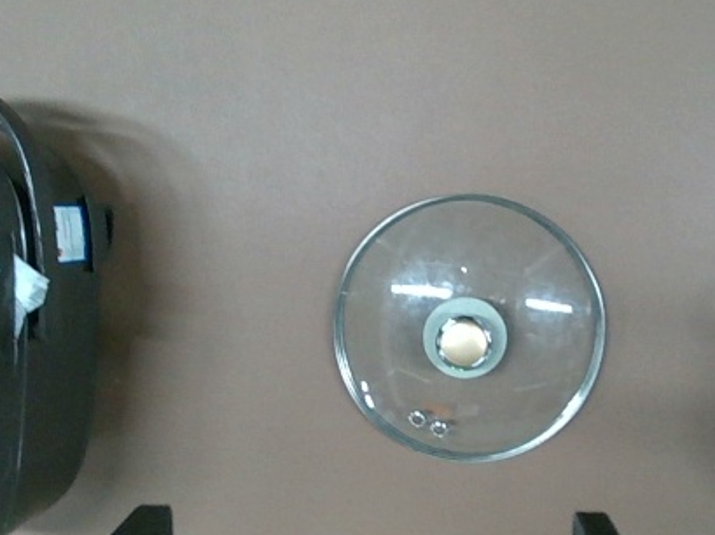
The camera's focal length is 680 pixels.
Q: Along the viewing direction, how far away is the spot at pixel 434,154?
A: Close to 59.4 centimeters.
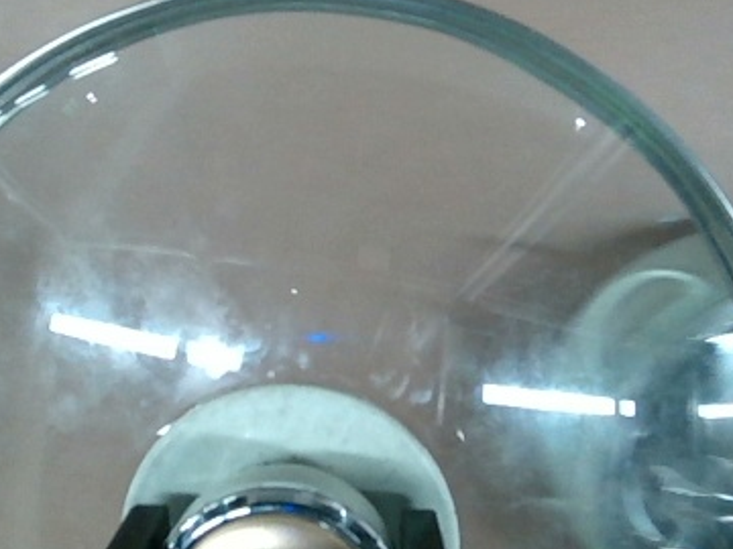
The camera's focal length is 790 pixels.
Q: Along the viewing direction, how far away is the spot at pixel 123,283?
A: Close to 21.0 centimeters.
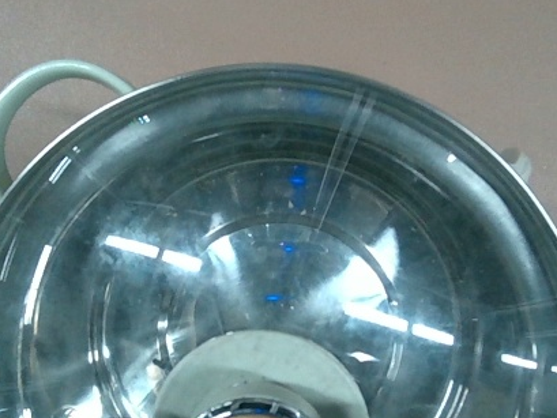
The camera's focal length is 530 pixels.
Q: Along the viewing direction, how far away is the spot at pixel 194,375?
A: Close to 15.2 centimeters.
